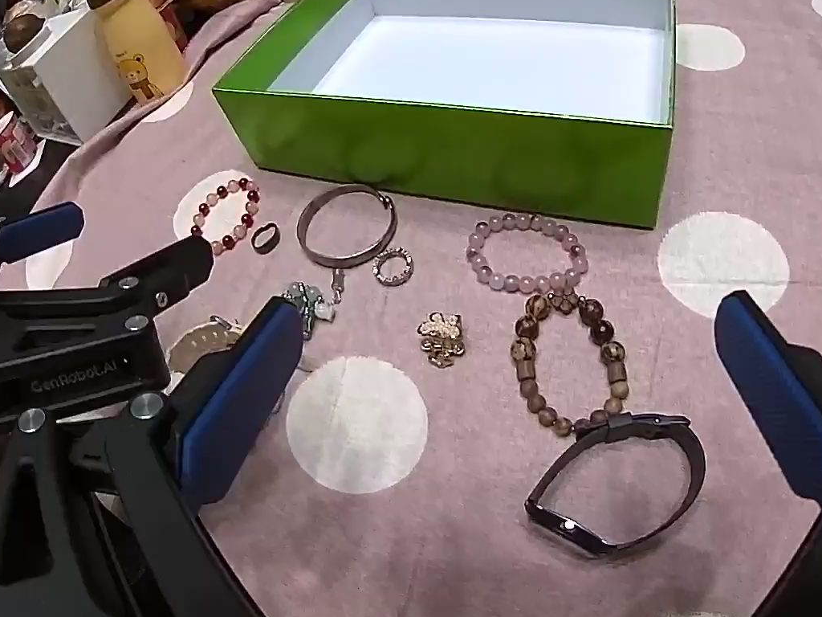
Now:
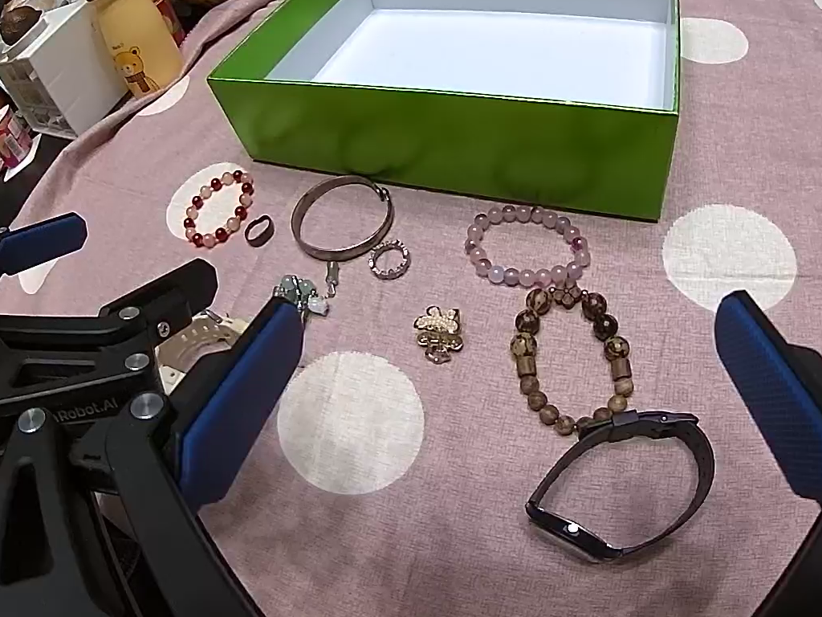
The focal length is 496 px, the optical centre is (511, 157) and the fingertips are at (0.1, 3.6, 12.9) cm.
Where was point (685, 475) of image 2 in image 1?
[678, 475]
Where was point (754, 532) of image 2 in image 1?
[746, 530]
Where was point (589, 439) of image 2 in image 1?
[586, 440]
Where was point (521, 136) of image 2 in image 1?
[519, 148]
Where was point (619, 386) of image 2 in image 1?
[615, 389]
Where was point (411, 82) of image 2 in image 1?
[411, 95]
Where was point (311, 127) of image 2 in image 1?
[315, 136]
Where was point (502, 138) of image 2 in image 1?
[500, 149]
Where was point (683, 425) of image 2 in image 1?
[675, 427]
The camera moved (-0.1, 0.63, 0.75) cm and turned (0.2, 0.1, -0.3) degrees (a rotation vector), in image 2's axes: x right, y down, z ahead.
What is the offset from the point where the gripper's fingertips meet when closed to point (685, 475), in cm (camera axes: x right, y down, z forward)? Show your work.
Same point in image 1: (678, 475)
Lens distortion: too large to triangulate
Estimated depth ≈ 16.0 cm
Right of the camera ≈ 7.0 cm
Down from the camera ≈ 12.8 cm
From the fingertips = (right, down, depth) - fingertips = (7.0, 12.8, 16.0) - (0.1, 3.6, 12.9) = (6.9, 9.2, 3.1) cm
If I closed now, would that point be between the fingertips? no
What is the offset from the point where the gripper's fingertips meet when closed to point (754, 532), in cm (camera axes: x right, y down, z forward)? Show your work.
Same point in image 1: (746, 530)
Lens distortion: too large to triangulate
Estimated depth ≈ 13.5 cm
Right of the camera ≈ 9.6 cm
Down from the camera ≈ 14.8 cm
From the fingertips = (right, down, depth) - fingertips = (9.6, 14.8, 13.5) - (0.1, 3.6, 12.9) = (9.5, 11.2, 0.6) cm
If I closed now, would that point be between the fingertips? no
